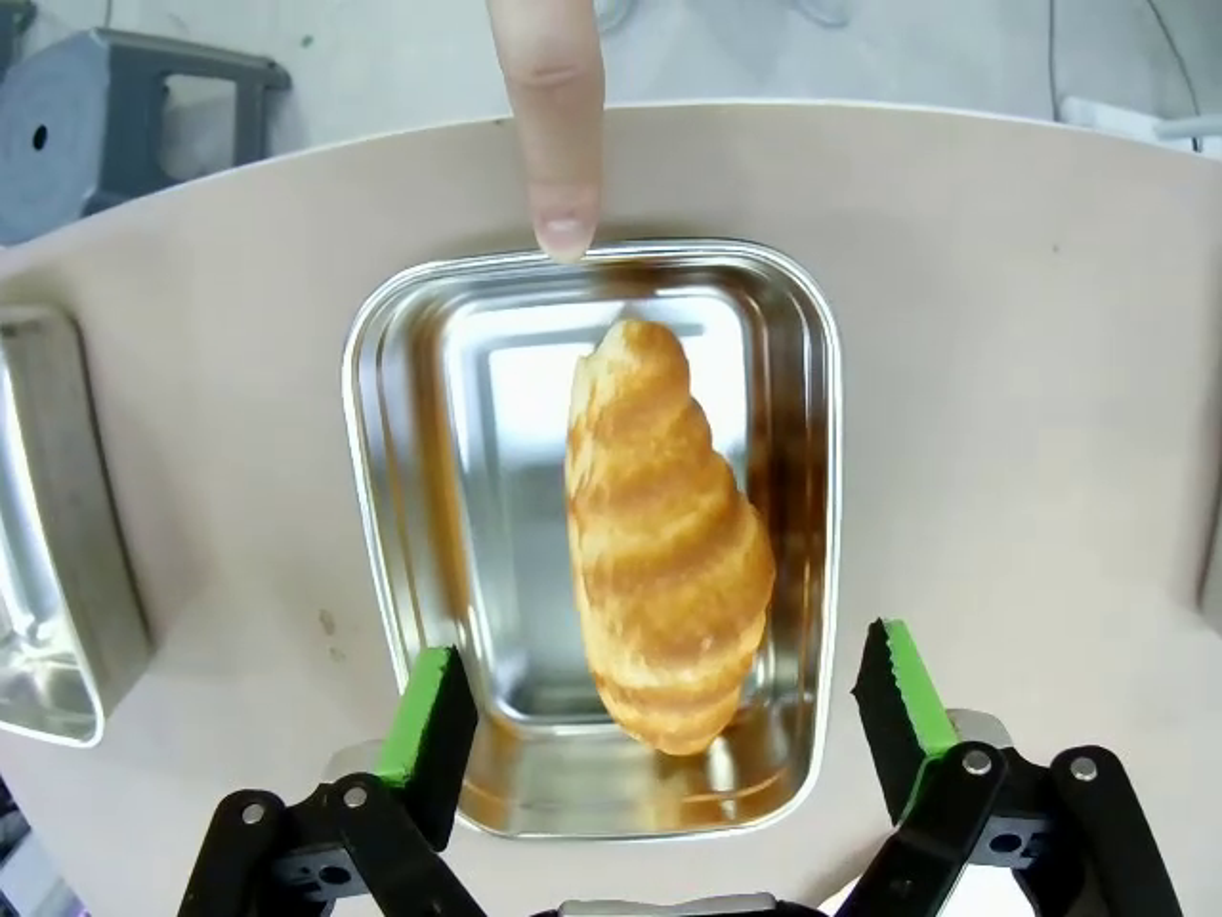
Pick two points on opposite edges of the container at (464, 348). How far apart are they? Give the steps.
Physical size ≈ 13.0 cm
Edge pixels: (369, 549), (836, 532)
Size in pixels = √((836 - 369)² + (549 - 532)²) = 467 px
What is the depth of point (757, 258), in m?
0.162
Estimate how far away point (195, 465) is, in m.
0.237
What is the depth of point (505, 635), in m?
0.250
